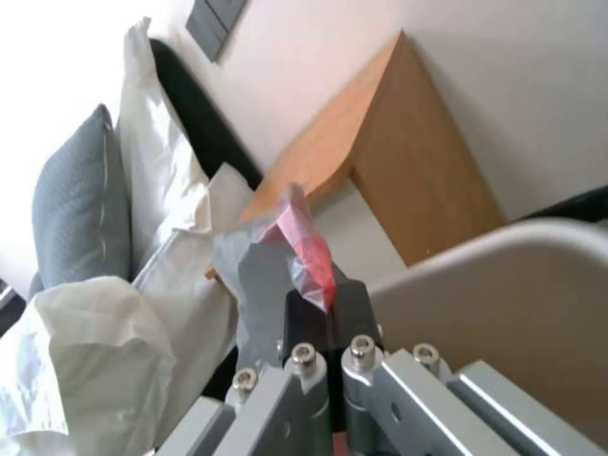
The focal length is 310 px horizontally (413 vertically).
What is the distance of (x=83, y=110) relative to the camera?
3.604ft

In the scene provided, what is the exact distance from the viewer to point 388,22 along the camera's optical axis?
552 millimetres

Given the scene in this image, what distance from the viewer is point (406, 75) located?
50.0 centimetres

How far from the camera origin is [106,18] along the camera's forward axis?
2.701 feet

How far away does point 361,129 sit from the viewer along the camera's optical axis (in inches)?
14.73

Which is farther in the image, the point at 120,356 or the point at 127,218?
the point at 127,218

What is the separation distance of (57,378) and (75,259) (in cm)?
29.8

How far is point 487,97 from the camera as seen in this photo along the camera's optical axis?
546 millimetres

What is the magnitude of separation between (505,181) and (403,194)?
0.34m

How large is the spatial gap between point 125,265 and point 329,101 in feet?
1.80

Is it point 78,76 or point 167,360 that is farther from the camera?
point 78,76

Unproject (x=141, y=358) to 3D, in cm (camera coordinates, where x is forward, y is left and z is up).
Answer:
(50.6, 27.0, -16.1)

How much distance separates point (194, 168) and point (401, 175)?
529mm

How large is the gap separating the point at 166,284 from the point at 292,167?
0.32 metres

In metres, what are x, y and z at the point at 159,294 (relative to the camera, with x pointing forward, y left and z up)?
(0.611, 0.289, -0.097)

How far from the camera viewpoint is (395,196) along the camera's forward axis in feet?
1.28

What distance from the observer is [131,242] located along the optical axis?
749mm

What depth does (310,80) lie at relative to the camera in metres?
0.67

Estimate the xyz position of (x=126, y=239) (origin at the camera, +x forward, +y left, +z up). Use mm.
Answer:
(724, 422, -19)

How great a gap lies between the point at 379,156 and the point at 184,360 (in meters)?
0.46

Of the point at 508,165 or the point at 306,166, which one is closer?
the point at 306,166

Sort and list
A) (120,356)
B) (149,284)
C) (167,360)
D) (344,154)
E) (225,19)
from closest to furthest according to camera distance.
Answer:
(344,154) → (120,356) → (167,360) → (149,284) → (225,19)

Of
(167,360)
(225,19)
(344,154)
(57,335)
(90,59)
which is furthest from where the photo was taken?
(90,59)
